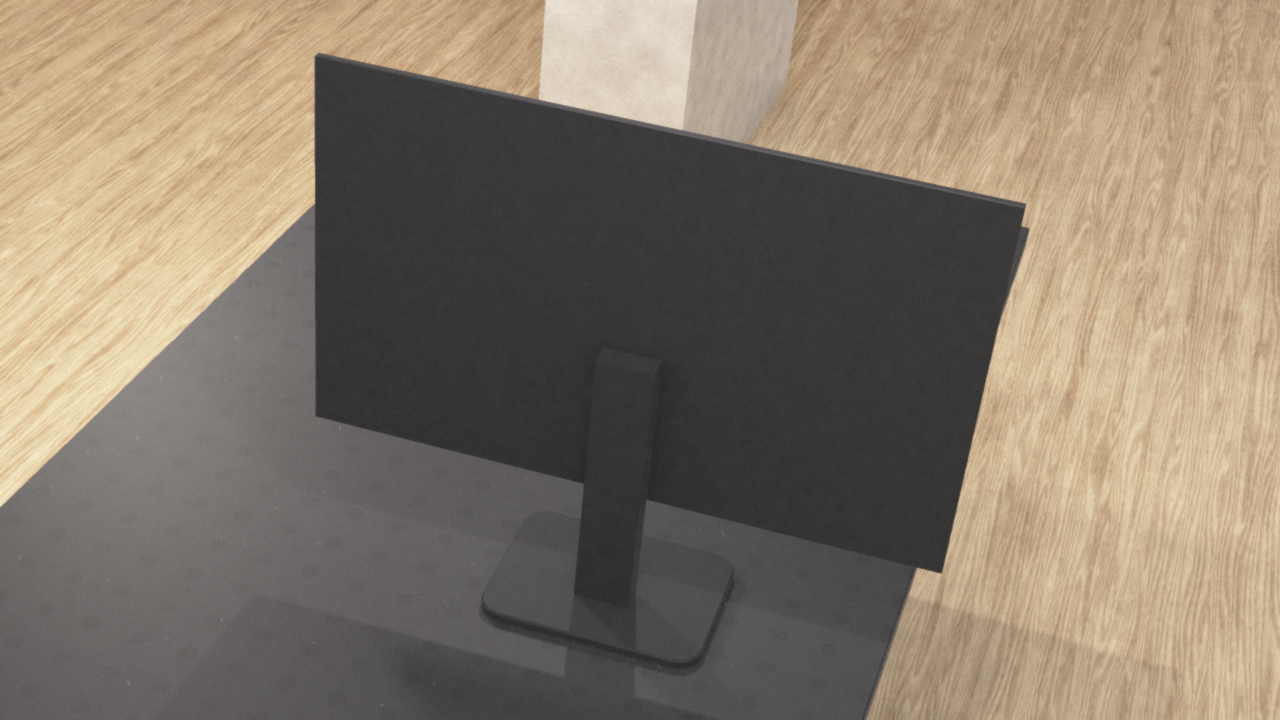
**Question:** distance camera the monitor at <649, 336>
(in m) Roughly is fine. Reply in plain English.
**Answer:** The monitor at <649, 336> sits 1.7m from the camera.

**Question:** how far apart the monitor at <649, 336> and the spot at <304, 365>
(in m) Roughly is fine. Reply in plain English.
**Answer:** The 3D distance between the monitor at <649, 336> and the spot at <304, 365> comes to 0.6m.

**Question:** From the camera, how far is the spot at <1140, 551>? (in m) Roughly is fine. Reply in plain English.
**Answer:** Looking through the camera, the spot at <1140, 551> is about 3.1m away.

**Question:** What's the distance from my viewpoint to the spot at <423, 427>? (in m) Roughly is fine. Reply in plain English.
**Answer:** From the look of it, the spot at <423, 427> is 1.8m from the camera.

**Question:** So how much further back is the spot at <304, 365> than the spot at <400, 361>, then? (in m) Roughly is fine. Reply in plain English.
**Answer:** Behind the spot at <400, 361>, at a greater camera distance, sits the spot at <304, 365>, by 0.4m.

